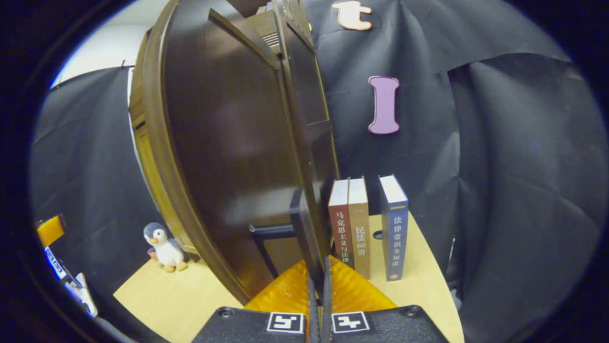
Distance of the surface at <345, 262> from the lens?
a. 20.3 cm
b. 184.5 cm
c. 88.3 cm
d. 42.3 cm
d
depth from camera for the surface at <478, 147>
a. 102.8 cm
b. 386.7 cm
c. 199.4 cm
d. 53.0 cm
d
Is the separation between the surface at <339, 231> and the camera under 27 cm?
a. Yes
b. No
b
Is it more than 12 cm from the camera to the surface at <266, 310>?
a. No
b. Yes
a
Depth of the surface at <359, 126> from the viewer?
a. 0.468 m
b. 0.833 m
b
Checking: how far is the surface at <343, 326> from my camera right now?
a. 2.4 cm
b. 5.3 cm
b
